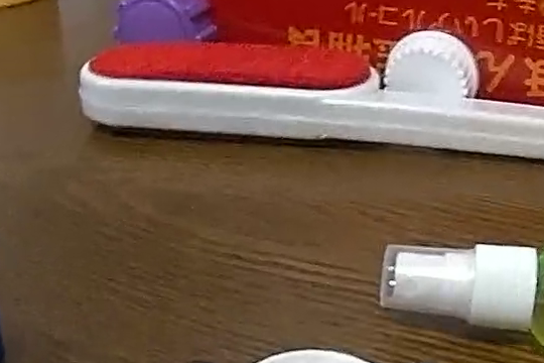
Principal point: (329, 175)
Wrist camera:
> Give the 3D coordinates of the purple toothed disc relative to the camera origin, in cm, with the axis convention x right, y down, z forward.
(-7.3, -9.2, 34.8)
